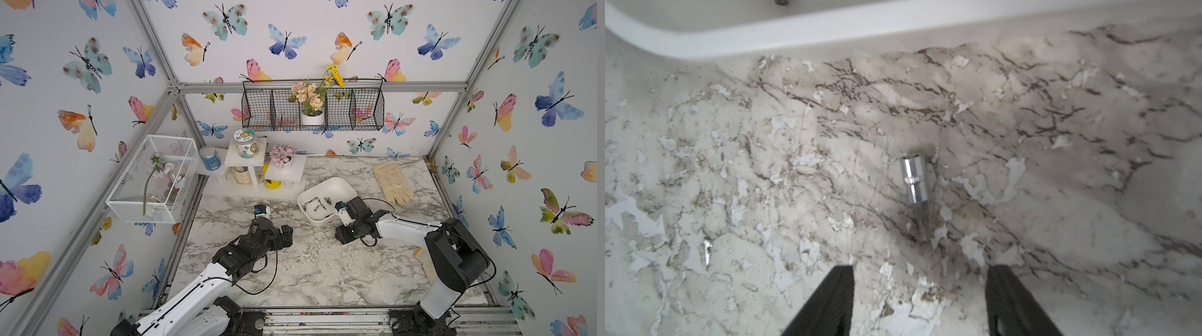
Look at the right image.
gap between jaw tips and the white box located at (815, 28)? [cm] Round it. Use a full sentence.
The straight-line distance between the gripper tips and the white box located at (815, 28) is 8 centimeters.
